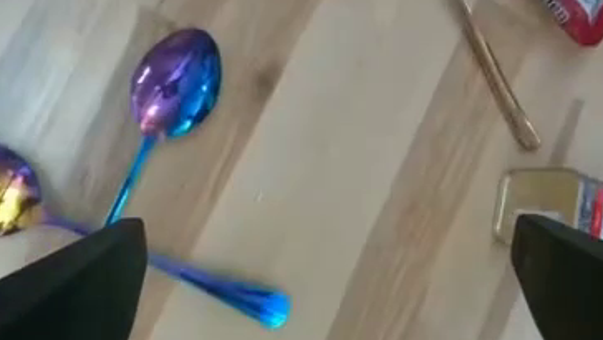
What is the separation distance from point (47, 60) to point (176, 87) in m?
0.07

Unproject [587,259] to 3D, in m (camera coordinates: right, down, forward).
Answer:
(0.046, 0.014, 0.087)

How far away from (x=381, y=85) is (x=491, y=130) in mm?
77

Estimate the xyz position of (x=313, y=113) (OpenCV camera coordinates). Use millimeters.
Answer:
(7, -32, 306)

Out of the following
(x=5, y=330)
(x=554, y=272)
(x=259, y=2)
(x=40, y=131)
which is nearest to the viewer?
(x=5, y=330)

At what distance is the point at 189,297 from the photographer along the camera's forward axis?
11.31 inches

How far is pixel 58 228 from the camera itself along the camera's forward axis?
0.27 meters

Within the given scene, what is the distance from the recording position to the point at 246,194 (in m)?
0.30

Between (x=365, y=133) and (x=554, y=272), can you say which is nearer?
(x=554, y=272)

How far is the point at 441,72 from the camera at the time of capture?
1.074ft

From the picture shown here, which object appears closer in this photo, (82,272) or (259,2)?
(82,272)

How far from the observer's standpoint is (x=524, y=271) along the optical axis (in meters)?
0.11

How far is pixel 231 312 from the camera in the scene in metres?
0.29

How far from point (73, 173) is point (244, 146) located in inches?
3.53

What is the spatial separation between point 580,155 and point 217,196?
23.7cm

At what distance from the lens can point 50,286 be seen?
0.240ft

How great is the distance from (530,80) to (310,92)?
0.15 meters

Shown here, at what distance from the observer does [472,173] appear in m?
0.33

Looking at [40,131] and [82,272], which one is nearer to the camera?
[82,272]

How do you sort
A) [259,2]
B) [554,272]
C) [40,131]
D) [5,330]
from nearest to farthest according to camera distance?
[5,330], [554,272], [40,131], [259,2]

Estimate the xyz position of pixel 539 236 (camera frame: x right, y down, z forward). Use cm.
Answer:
(4.4, 1.2, 10.1)

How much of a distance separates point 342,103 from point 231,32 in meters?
0.07

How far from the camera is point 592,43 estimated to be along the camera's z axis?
327mm
